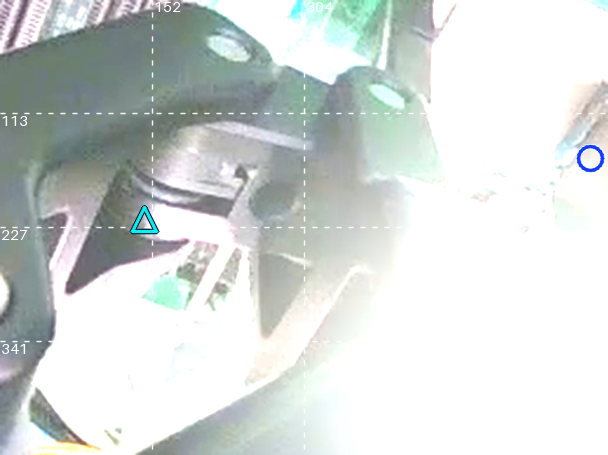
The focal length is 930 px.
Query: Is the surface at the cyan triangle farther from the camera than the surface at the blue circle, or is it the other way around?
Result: the surface at the blue circle
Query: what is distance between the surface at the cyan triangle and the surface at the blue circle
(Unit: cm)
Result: 7.5 centimetres
